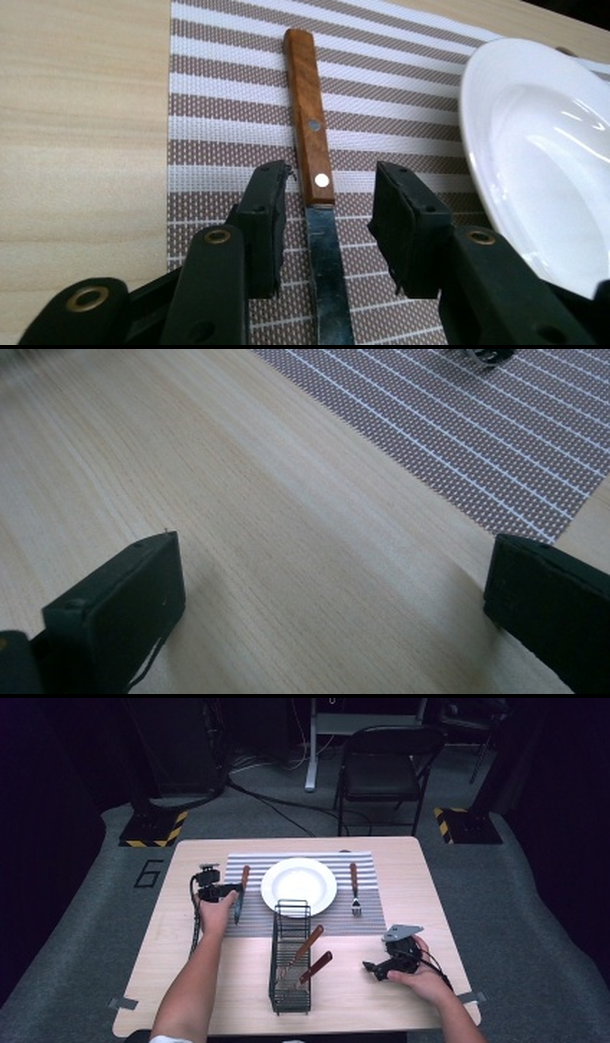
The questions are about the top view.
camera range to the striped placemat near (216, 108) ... 14 cm
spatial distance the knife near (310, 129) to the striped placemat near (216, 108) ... 4 cm
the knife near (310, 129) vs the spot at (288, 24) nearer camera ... the knife near (310, 129)
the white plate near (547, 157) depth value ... 20 cm
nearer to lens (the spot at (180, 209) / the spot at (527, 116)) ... the spot at (180, 209)
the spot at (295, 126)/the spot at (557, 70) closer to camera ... the spot at (295, 126)
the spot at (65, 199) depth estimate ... 10 cm
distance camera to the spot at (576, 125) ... 21 cm
